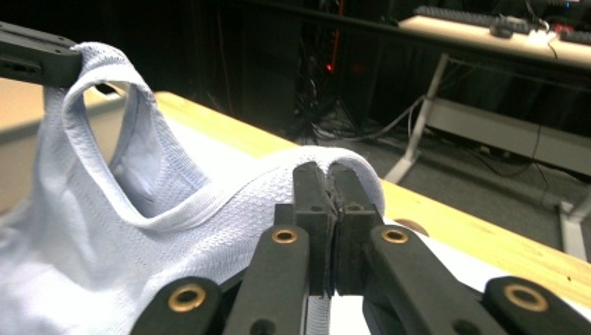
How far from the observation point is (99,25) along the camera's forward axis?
114.5 cm

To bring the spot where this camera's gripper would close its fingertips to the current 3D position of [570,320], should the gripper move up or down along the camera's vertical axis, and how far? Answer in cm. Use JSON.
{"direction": "down", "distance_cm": 1.8}

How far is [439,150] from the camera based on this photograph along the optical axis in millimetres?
1842

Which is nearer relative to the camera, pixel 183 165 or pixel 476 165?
pixel 183 165

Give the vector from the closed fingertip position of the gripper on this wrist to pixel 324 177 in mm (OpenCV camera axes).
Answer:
(2, -3, 0)

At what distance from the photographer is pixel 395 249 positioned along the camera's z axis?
67mm

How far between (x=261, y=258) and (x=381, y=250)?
2.6cm

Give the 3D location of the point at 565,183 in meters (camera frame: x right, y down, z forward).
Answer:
(1.491, 0.087, 1.659)

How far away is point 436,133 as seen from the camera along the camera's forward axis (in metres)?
1.88

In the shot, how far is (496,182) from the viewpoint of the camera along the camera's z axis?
161.9cm

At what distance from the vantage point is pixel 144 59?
1311 mm

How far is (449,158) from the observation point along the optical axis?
5.815 ft

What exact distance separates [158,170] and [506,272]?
35.4 cm

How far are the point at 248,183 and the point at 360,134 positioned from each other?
167.8cm

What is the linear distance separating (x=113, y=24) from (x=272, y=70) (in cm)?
69.7

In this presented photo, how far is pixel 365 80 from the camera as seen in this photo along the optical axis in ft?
5.14

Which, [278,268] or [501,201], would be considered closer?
[278,268]

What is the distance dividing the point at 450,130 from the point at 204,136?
1420 mm

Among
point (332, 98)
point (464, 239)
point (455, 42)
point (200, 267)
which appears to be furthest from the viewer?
point (332, 98)

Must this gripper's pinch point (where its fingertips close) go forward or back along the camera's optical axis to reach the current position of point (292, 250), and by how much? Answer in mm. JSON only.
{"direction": "back", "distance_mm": 46}

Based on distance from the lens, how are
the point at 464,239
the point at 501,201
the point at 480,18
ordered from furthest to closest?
the point at 501,201 > the point at 480,18 > the point at 464,239

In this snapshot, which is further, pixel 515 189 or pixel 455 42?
pixel 515 189

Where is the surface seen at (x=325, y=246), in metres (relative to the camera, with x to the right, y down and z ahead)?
(0.008, 0.021, 0.081)

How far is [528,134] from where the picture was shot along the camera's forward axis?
1.35m

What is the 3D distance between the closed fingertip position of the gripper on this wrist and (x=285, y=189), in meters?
0.02

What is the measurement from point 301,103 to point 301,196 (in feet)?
5.72

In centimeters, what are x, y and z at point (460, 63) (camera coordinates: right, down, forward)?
(77.6, -48.7, 141.0)
